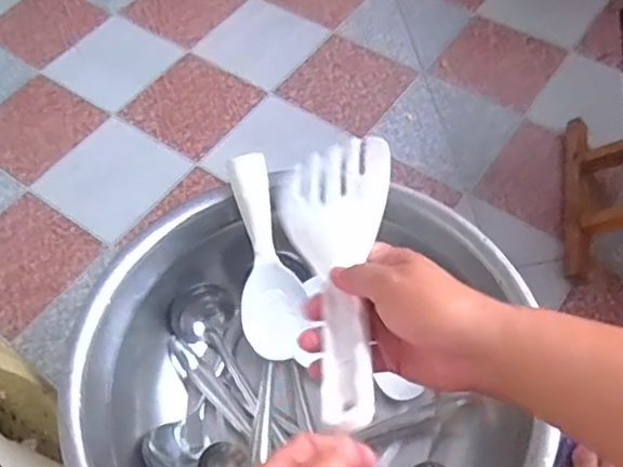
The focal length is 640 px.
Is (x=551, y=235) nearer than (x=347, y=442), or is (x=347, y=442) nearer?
(x=347, y=442)

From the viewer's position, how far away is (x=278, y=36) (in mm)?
1195

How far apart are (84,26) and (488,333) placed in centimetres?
108.9

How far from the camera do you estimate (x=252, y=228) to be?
602mm

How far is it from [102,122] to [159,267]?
0.548m

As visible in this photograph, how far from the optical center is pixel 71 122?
3.446 ft

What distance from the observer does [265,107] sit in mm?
1046

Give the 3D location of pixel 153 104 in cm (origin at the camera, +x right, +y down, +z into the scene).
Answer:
(-26.6, -21.7, 107.8)

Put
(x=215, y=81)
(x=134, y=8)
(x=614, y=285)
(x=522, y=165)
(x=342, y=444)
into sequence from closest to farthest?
(x=342, y=444) < (x=614, y=285) < (x=522, y=165) < (x=215, y=81) < (x=134, y=8)

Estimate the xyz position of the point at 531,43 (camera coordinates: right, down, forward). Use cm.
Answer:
(38.5, -33.2, 112.5)

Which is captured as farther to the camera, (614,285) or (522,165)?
(522,165)

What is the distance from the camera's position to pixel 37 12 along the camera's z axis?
1.202 metres

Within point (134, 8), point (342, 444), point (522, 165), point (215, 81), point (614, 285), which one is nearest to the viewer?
point (342, 444)

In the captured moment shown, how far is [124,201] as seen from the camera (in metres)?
0.967

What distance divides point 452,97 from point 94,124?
1.948 ft

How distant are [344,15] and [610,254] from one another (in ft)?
2.128

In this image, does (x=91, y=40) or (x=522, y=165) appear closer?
(x=522, y=165)

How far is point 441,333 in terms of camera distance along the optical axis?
0.354 meters

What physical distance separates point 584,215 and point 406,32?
1.565ft

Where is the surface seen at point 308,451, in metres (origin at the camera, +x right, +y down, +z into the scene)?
(-0.001, 0.116, 0.343)

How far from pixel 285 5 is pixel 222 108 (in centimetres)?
29.6

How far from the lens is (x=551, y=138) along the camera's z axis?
3.270ft

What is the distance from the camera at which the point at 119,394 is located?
53.5 centimetres
